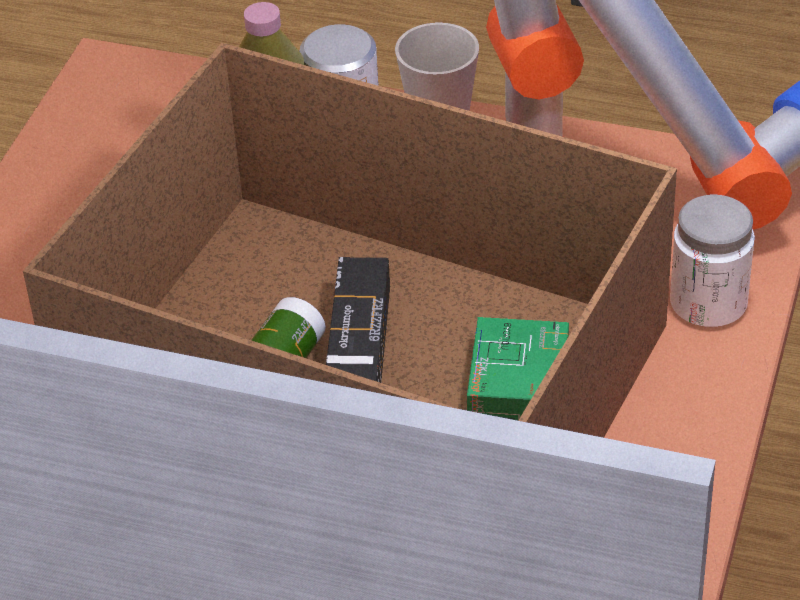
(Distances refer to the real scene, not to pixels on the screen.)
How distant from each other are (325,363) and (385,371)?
0.164ft

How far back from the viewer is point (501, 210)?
1.754 m

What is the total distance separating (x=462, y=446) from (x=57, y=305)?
1.576 feet

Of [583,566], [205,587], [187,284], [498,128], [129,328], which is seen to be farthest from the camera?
[187,284]

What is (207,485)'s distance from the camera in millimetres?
1322

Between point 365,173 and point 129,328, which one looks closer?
point 129,328

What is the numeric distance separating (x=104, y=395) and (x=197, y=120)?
519 millimetres

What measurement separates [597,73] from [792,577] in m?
0.945

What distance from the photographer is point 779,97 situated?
1.810 m

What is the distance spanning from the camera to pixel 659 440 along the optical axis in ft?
5.491

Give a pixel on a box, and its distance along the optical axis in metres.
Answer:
(511, 363), 1.698 metres

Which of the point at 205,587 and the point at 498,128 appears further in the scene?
the point at 498,128

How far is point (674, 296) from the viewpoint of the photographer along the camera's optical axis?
1758 millimetres

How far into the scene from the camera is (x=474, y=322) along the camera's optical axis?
177.0 centimetres

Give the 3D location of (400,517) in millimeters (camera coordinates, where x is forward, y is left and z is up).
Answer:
(1287, 0, -130)

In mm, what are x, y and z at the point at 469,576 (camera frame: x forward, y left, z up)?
(1307, -42, -168)

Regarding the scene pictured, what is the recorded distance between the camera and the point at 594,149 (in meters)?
1.664

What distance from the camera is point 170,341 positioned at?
1.565 metres
